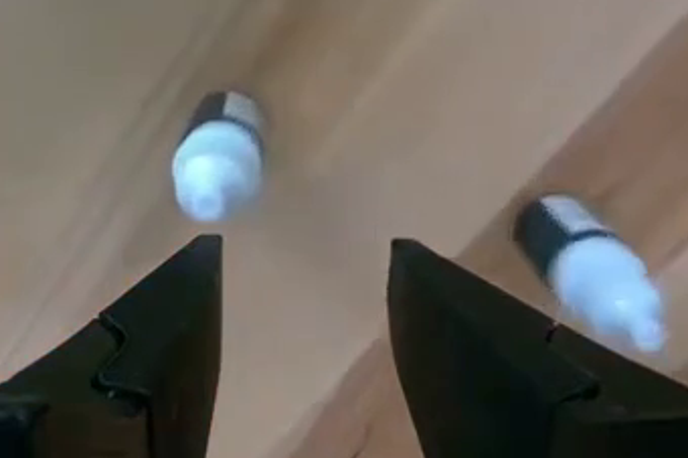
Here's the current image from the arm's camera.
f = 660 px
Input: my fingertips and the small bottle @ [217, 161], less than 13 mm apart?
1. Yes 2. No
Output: 2
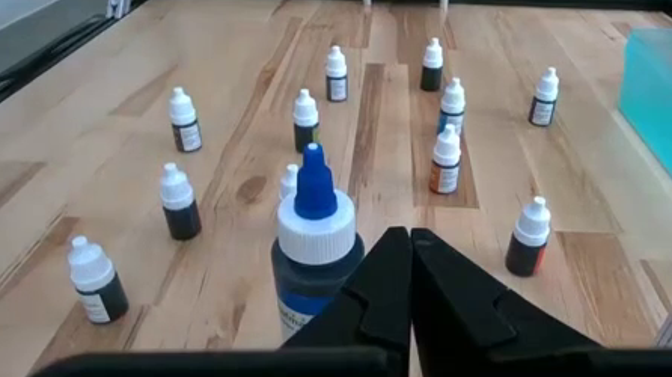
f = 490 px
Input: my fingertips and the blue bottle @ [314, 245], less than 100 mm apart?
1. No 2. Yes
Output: 2
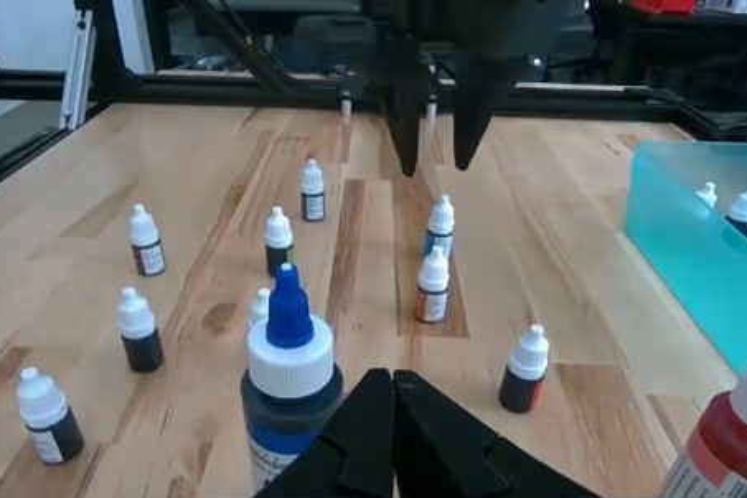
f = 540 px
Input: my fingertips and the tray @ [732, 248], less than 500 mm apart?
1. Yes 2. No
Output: 1
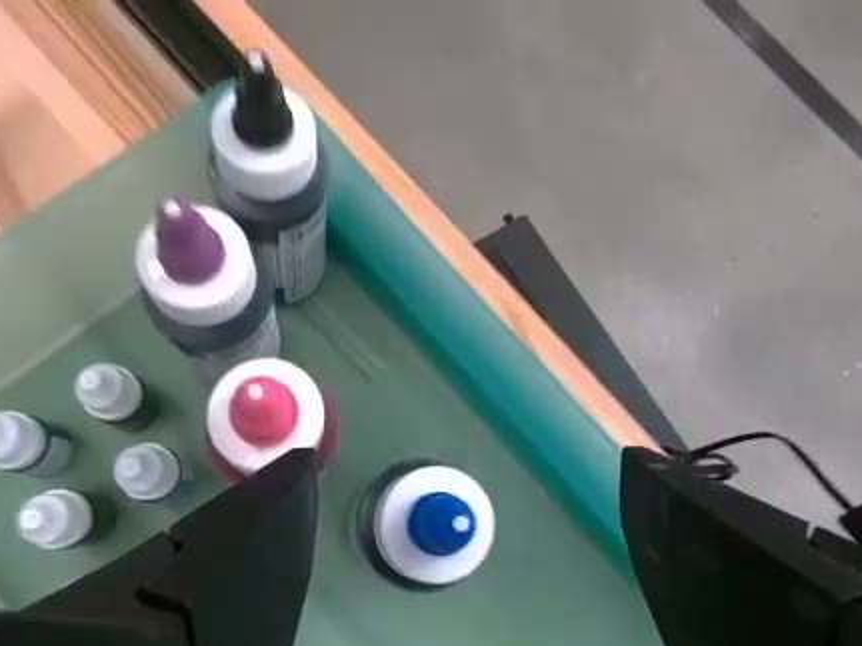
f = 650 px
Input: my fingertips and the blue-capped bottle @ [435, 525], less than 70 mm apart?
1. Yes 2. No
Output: 1
